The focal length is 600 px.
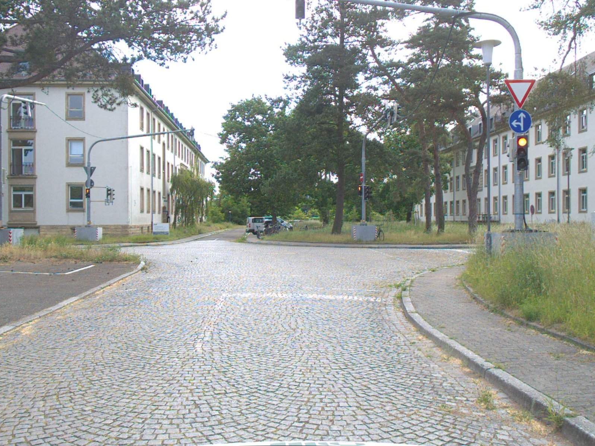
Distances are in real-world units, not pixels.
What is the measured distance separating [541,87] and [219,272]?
1127 cm

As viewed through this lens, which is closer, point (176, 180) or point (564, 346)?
point (564, 346)

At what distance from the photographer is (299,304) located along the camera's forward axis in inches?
431

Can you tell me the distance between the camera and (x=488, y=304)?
10.3 metres

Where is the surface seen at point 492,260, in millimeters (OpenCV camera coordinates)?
(4403, 804, 13682)

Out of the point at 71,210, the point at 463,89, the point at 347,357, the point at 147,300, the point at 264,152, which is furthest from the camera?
the point at 264,152

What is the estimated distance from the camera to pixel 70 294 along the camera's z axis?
12.9 metres

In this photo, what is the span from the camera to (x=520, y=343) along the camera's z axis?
7247 mm

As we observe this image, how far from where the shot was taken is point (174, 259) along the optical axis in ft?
78.1

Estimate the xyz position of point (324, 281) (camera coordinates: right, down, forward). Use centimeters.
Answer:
(69, 142, 1529)

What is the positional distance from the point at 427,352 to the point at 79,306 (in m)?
7.30

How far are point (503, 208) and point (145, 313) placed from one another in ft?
228

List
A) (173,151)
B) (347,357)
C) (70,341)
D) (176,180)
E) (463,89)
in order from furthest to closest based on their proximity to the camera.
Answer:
(173,151) → (176,180) → (463,89) → (70,341) → (347,357)

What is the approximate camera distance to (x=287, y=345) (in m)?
7.49

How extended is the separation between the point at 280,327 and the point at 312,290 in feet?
15.1

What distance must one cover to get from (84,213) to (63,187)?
8.44 feet

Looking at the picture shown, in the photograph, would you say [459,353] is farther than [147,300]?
No

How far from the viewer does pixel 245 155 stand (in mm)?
55953

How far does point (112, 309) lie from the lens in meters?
10.7

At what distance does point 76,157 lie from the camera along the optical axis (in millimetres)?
47792

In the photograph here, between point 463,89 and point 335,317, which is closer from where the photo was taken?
point 335,317

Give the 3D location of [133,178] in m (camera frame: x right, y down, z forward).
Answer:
(-13.62, -3.52, 49.60)

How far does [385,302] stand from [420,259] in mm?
12567
